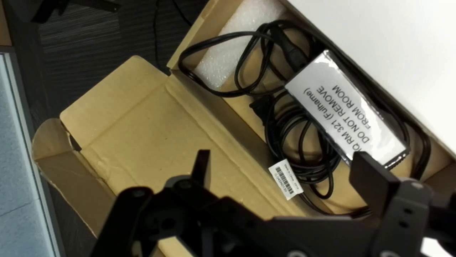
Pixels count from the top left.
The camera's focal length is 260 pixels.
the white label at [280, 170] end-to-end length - 3.2 cm.
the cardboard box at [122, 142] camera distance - 27.3 cm.
